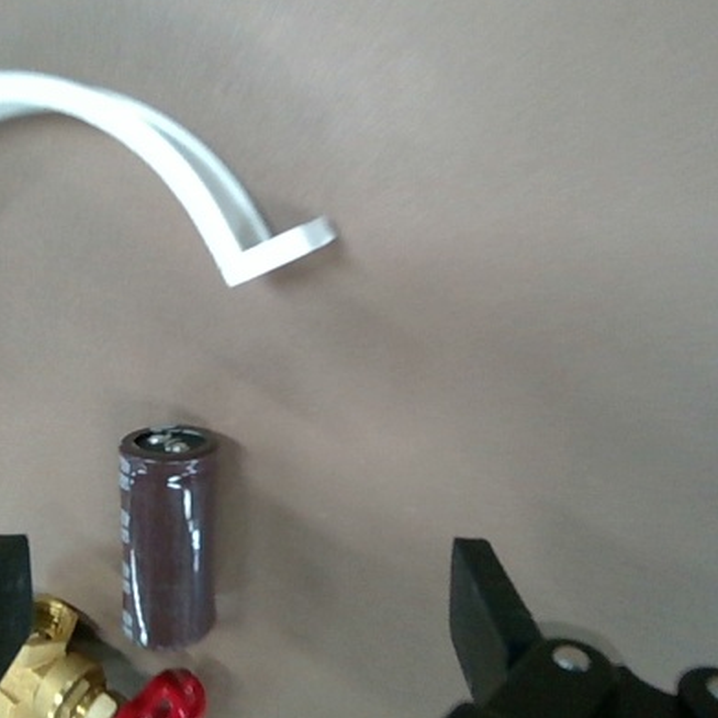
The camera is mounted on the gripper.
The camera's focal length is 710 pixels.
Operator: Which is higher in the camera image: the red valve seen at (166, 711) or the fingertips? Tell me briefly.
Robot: The fingertips are higher in the camera image.
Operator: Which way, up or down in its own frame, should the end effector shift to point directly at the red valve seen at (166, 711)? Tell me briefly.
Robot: It's down in the gripper's frame.
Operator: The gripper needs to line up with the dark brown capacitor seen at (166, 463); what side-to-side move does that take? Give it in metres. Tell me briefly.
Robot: Approximately 0.024 metres left.
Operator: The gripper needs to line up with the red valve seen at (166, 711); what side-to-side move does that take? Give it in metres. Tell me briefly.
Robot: Approximately 0.026 metres left.
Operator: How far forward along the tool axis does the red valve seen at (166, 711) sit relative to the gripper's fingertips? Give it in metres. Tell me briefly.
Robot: 0.045 metres.
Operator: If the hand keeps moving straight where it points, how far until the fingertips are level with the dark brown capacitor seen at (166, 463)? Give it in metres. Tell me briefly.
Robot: About 0.044 metres.
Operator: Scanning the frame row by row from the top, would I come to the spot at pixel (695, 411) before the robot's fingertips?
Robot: Yes.
